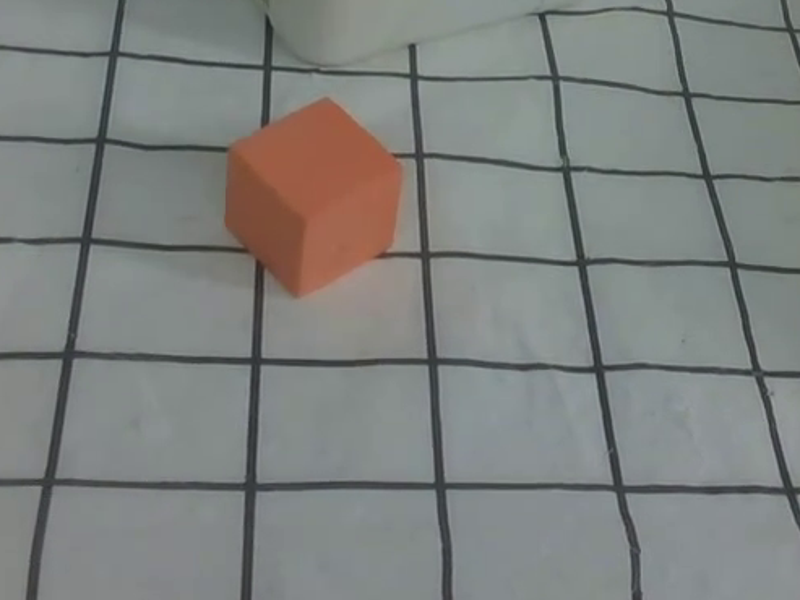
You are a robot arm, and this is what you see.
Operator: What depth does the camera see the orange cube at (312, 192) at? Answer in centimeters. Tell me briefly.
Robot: Looking through the camera, the orange cube at (312, 192) is about 40.2 cm away.
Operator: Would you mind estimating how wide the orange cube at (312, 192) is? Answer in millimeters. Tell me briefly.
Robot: In reality, the orange cube at (312, 192) is 52 mm wide.
